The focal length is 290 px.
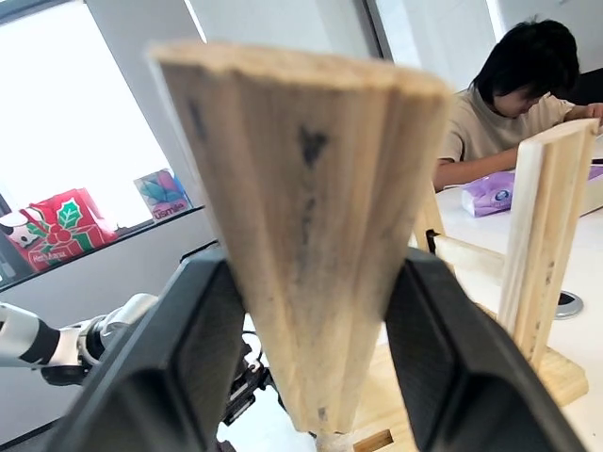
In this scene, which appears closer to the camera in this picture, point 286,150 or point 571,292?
point 286,150

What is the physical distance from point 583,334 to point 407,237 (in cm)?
35.4

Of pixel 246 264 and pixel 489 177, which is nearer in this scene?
pixel 246 264

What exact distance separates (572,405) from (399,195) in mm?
304

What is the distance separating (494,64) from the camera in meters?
0.87

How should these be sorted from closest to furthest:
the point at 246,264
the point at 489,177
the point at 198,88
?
the point at 198,88, the point at 246,264, the point at 489,177

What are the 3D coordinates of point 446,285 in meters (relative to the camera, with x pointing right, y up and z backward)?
(0.032, -0.010, -0.065)

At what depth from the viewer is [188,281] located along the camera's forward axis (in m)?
0.07

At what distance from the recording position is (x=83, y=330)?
1.144ft

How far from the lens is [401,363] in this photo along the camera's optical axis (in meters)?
0.07

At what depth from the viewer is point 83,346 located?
33.6cm

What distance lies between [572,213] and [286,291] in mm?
156

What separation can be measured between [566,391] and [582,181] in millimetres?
196

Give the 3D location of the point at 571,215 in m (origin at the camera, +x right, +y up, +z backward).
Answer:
(0.133, 0.012, -0.142)

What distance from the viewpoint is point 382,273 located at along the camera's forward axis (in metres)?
0.07

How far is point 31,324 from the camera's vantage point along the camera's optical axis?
304 millimetres

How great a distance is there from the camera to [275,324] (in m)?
0.08

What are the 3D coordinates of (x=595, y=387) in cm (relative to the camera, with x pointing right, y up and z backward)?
(24.8, -12.6, -23.7)

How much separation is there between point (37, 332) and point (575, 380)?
1.704ft

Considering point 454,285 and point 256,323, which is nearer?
point 454,285

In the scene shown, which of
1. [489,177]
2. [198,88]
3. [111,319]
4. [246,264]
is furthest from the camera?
[489,177]

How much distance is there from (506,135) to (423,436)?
122.9 centimetres

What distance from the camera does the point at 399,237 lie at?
0.07 meters
